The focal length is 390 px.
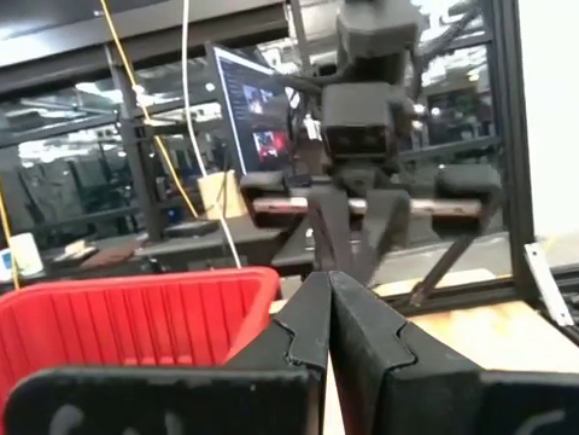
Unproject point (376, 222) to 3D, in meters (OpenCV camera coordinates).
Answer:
(0.061, 0.004, 0.273)

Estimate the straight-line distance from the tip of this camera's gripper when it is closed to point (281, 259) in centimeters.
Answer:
102.8

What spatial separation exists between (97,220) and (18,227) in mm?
861

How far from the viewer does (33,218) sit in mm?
4014

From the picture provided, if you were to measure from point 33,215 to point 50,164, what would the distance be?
0.580 metres

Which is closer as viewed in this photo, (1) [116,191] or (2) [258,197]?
(2) [258,197]

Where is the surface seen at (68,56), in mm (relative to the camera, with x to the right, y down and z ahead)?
(-1906, -1387, 3353)

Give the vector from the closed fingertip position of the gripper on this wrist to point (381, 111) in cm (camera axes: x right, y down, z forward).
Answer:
(5.1, -9.1, 15.2)

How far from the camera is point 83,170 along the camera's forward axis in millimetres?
3876

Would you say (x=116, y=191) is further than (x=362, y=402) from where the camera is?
Yes

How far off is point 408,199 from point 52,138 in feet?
14.244

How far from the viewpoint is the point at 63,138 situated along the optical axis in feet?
12.484

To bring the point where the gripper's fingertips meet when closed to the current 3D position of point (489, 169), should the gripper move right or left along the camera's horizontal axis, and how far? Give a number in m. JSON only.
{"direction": "right", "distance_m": 0.130}

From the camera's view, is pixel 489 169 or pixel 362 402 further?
pixel 489 169

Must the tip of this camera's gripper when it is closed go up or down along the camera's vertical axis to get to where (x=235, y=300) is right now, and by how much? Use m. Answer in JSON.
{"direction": "down", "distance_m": 0.111}

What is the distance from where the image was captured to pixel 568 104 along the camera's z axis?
0.672 meters

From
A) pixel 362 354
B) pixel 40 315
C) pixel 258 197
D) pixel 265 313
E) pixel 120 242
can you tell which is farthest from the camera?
pixel 120 242

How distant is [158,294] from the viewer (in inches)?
24.95

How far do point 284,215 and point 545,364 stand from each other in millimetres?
499

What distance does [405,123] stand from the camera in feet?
0.876

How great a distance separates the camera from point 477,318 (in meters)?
0.728

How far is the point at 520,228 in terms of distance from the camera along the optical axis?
721 mm

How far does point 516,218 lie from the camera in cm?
71.6

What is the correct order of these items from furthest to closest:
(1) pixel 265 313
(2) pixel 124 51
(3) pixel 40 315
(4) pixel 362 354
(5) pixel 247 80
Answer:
(2) pixel 124 51
(5) pixel 247 80
(3) pixel 40 315
(1) pixel 265 313
(4) pixel 362 354

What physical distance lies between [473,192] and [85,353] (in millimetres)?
673

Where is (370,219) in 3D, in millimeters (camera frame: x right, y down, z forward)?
(57, 1, 275)

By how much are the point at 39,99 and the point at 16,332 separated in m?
3.848
